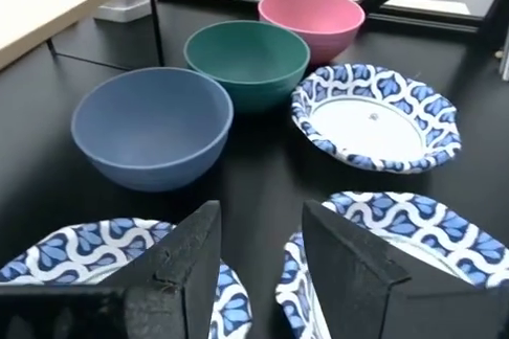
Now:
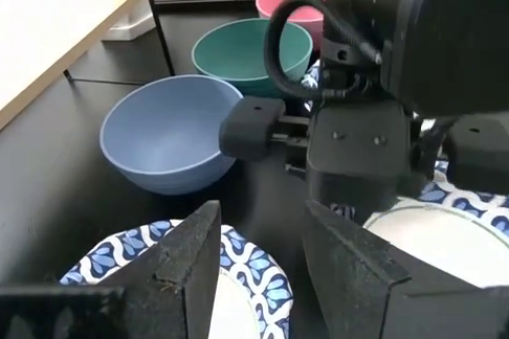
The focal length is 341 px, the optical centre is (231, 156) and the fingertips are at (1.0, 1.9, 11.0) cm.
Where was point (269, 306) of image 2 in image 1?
[225, 326]
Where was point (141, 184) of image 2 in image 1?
[111, 177]
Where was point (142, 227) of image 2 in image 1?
[103, 222]
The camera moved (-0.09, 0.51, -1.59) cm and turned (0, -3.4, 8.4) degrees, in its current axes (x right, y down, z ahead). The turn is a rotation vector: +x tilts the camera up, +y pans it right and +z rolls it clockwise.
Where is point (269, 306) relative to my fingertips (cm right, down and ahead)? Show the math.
In image 1: (225, 326)
Lens distortion: small
With the camera's turn undone = (225, 326) rotated by (0, 3.4, -8.4) degrees = (270, 324)
Shift in y = 324 - 306 = 18 px
Pixels from centre = 324 - 156 = 168 px
Depth = (focal length × move down - pixels from centre × move ahead) / shift = (341 × 0.51 - 168 × (-1.59)) / 18 = (173.91 - (-267.12)) / 18 = 441.03 / 18 = 24.5 cm
Right of the camera = (x - centre x) × depth / focal length = (269 - 231) × 24.5 / 341 = 2.7 cm
Down from the camera = (y - centre y) × depth / focal length = (306 - 156) × 24.5 / 341 = 10.8 cm
Offset = (right, down, depth) - fingertips = (2.7, 10.8, 24.5) - (1.0, 1.9, 11.0) = (1.7, 8.9, 13.5) cm
Between the fingers? no
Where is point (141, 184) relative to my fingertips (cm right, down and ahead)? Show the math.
In image 1: (111, 177)
Lens distortion: small
With the camera's turn undone = (111, 177) rotated by (0, 3.4, -8.4) degrees = (137, 192)
Shift in y = 192 - 184 = 8 px, too small to triangulate
Depth ≈ 31.0 cm
Right of the camera = (x - centre x) × depth / focal length = (141 - 231) × 31.0 / 341 = -8.2 cm
Down from the camera = (y - centre y) × depth / focal length = (184 - 156) × 31.0 / 341 = 2.5 cm
Offset = (right, down, depth) - fingertips = (-8.2, 2.5, 31.0) - (1.0, 1.9, 11.0) = (-9.2, 0.6, 20.0) cm
Between the fingers? no
